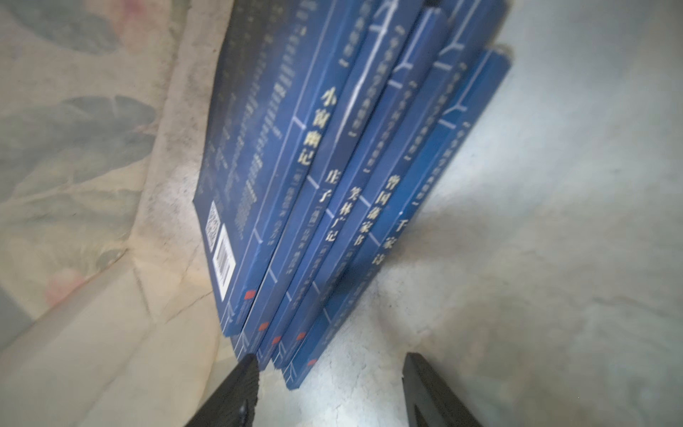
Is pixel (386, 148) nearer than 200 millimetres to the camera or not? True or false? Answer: True
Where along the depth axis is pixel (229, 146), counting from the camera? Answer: 130 millimetres from the camera.
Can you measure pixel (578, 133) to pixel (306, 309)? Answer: Around 113 millimetres, point to point.
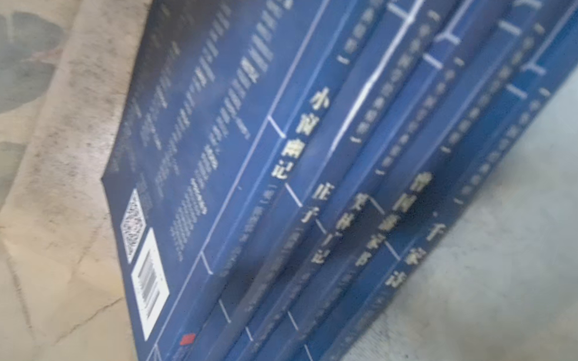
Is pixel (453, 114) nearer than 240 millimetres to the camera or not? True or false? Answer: True
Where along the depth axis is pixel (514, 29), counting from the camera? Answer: 88 millimetres from the camera.
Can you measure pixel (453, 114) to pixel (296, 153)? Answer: Around 39 millimetres, point to point.
